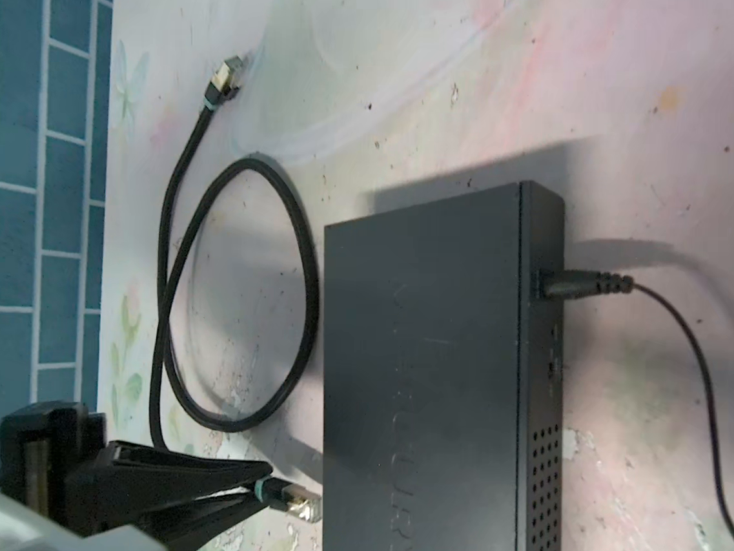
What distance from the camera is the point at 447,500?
0.458 ft

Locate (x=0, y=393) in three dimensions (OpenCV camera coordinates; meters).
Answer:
(-0.405, 0.130, 0.571)

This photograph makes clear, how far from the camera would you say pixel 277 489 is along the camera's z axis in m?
0.220

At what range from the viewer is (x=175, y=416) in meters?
0.392

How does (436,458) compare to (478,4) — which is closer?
(436,458)

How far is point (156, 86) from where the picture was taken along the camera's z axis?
457 mm

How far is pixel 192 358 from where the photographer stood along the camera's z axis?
1.212 feet

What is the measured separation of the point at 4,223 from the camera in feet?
1.875

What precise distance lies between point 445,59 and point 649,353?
0.456 feet

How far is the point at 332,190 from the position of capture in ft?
0.807

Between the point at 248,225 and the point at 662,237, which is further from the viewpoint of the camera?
the point at 248,225

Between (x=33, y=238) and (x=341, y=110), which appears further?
(x=33, y=238)

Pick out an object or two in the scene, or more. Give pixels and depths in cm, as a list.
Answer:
- thin power lead (576, 282): 12.3 cm
- plug (299, 503): 22.0 cm
- switch (423, 396): 15.2 cm

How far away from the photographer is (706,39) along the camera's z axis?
0.382 feet

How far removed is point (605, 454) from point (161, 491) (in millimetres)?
182

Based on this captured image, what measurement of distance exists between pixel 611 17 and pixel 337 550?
0.701ft

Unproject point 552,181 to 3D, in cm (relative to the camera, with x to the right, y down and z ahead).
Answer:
(6.6, -3.1, 14.8)
